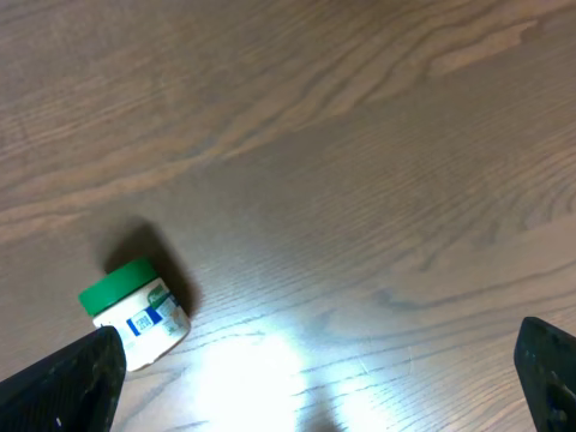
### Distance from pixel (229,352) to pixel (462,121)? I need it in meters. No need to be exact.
0.33 metres

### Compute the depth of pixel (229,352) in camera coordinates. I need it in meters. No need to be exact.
0.40 metres

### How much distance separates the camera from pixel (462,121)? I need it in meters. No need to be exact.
0.38 metres

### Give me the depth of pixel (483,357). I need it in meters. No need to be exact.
0.40 metres

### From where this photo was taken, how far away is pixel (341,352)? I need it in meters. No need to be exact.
0.40 metres

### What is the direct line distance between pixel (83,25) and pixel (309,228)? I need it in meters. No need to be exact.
0.29 metres

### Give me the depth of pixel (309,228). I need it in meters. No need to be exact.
0.39 metres

